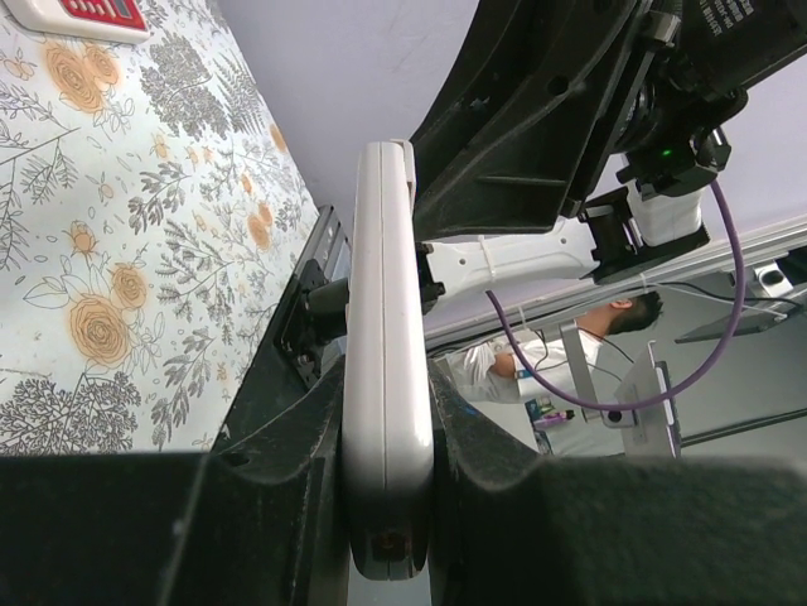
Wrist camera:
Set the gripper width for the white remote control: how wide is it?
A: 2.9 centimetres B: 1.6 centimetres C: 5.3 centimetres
B
